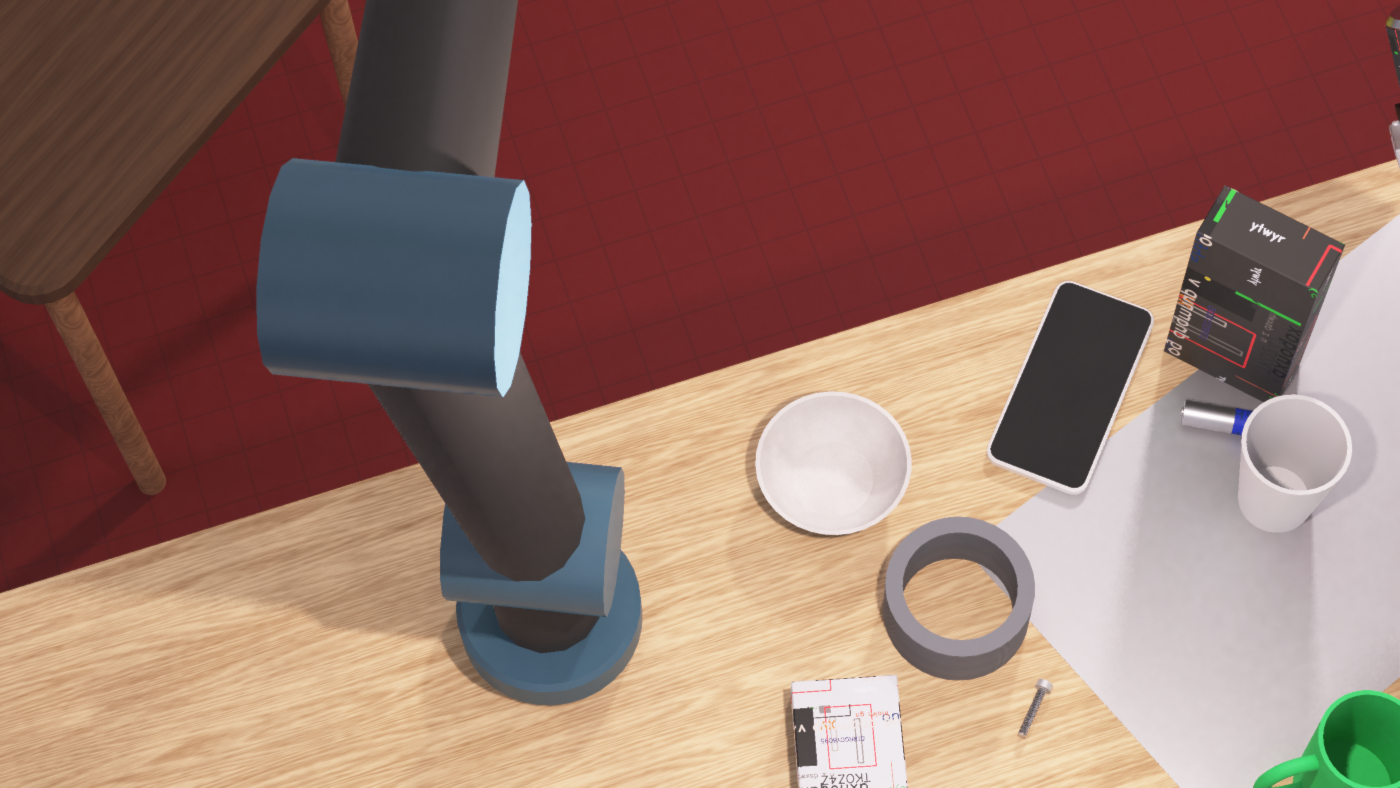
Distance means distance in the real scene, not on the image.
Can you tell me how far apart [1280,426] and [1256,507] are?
57 millimetres

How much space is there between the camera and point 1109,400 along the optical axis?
79.08 inches

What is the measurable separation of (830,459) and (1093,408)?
0.611 feet

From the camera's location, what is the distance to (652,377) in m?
2.927

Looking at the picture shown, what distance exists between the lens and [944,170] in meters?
3.018

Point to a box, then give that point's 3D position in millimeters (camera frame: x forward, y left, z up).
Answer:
(1251, 295), at (1899, -362, 65)

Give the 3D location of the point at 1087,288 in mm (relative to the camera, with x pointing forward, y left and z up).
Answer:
(2045, -274, 75)

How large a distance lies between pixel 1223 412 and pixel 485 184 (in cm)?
88.5

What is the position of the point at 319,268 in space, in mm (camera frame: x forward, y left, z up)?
(1216, 160, 53)

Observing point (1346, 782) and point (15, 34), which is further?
point (15, 34)

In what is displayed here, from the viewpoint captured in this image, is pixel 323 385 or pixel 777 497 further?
pixel 323 385

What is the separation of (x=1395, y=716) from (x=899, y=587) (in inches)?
12.91

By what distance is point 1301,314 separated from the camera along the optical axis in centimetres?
188.4

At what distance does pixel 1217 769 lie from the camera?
6.248 ft

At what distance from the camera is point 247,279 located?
9.793 ft

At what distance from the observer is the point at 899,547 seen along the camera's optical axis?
1.924 metres

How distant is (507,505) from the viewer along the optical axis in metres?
1.568

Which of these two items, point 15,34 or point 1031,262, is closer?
point 15,34
